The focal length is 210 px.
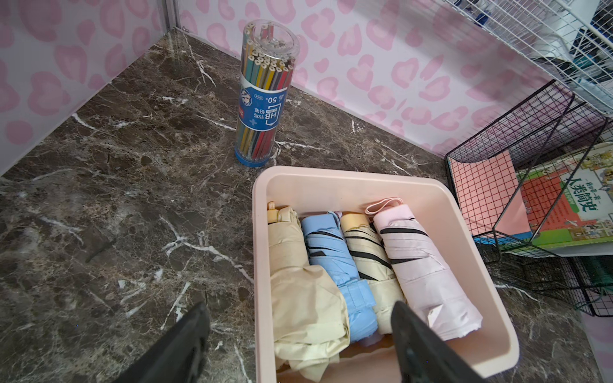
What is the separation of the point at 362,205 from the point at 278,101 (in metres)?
0.191

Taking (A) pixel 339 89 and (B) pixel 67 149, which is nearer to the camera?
(B) pixel 67 149

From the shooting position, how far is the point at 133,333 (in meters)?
0.252

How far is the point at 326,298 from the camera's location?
22.3 cm

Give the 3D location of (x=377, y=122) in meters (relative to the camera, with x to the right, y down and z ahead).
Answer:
(0.218, -0.180, 0.600)

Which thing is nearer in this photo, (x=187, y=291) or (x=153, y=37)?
(x=187, y=291)

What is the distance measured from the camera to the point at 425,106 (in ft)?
1.782

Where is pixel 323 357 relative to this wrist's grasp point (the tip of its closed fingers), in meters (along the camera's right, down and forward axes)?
(0.022, 0.095, 0.105)

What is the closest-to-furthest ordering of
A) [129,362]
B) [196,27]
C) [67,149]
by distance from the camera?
[129,362], [67,149], [196,27]

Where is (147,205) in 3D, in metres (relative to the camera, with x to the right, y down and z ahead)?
(-0.224, 0.020, 0.318)

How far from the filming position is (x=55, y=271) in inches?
10.04

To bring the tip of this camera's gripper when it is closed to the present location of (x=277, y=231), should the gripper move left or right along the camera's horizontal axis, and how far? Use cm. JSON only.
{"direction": "left", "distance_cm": 2.7}

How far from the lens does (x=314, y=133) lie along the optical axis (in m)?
0.493

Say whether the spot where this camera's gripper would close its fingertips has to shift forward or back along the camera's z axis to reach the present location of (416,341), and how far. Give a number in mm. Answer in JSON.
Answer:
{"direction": "back", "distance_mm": 18}

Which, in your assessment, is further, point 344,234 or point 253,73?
point 344,234

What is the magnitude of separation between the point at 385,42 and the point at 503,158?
0.407m

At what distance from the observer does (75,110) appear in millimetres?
347

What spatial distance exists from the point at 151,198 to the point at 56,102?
8.85 inches

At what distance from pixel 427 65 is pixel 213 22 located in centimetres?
49.9

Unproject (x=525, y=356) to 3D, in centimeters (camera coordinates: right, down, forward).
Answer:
(43.5, 29.8, 41.1)

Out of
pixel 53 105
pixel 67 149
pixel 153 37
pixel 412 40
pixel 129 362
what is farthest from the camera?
pixel 153 37

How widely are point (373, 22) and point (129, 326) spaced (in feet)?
2.028

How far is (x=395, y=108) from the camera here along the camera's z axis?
563 mm

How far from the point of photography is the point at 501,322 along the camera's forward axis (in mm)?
250

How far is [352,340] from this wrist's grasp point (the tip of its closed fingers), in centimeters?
19.2

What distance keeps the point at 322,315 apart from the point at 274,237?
0.321 feet

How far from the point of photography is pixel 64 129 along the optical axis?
1.075 ft
